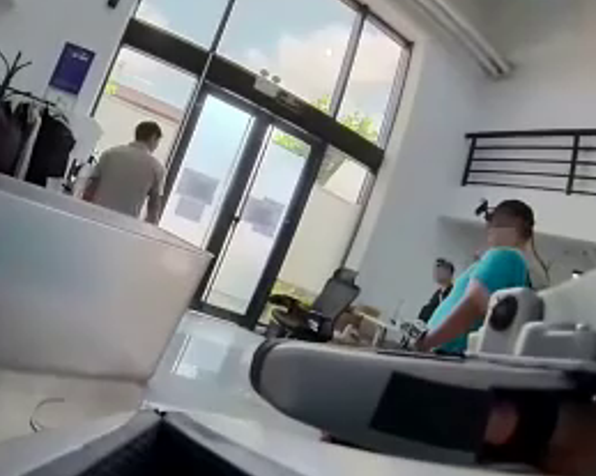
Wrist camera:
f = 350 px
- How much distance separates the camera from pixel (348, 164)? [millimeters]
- ~4652 mm
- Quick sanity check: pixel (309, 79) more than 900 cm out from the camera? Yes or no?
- No
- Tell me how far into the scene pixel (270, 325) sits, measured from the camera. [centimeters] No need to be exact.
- ~415 cm
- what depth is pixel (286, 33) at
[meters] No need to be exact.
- ~3.96 m
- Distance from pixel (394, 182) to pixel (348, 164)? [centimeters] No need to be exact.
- ~64 cm
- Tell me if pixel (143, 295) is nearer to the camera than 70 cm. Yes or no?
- Yes
